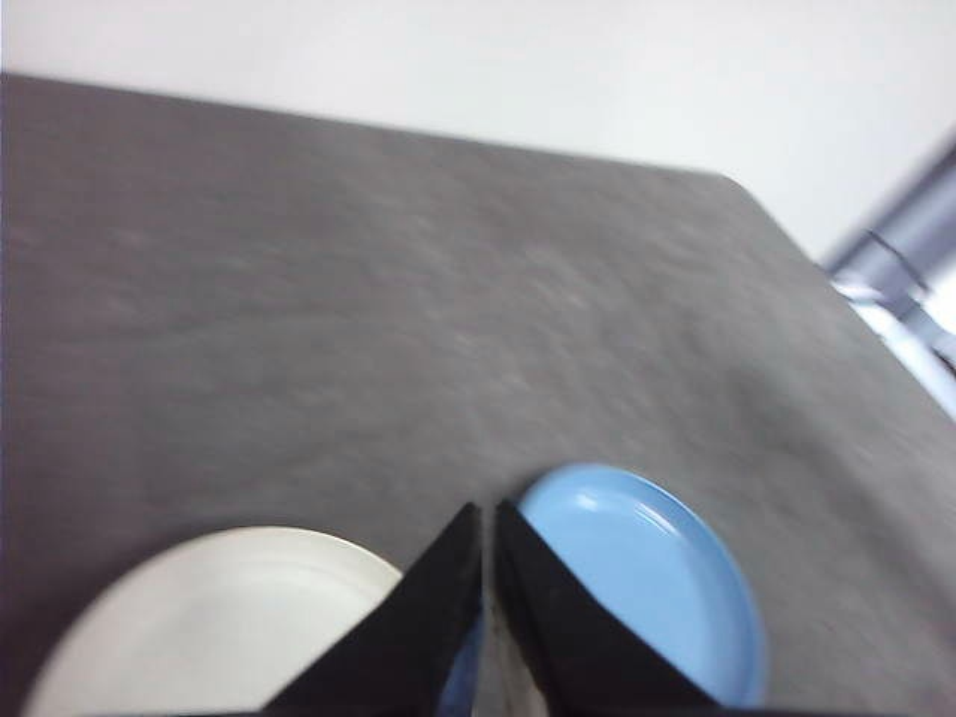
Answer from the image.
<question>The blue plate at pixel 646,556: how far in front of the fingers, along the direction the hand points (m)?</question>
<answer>0.326</answer>
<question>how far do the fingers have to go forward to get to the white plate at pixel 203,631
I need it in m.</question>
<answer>0.180</answer>
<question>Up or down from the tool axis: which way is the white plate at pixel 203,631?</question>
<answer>down</answer>
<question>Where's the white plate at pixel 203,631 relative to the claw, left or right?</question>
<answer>left</answer>
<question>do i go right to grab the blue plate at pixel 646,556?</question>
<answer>Yes.</answer>
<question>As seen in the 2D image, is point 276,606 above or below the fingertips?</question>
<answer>Below.</answer>
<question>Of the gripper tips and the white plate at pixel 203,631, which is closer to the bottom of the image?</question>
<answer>The white plate at pixel 203,631.</answer>
